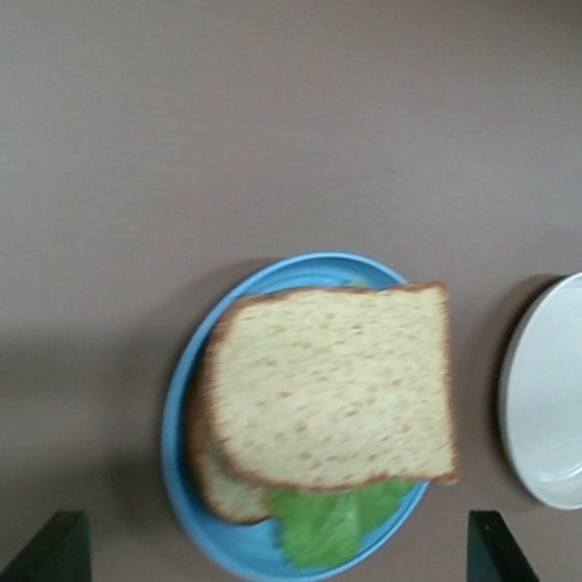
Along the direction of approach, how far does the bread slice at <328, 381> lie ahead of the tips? 0.190 metres
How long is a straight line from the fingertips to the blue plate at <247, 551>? 0.239 metres
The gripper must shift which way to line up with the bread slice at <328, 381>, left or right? right
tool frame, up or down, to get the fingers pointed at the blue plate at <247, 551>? down
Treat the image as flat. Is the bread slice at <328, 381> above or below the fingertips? above
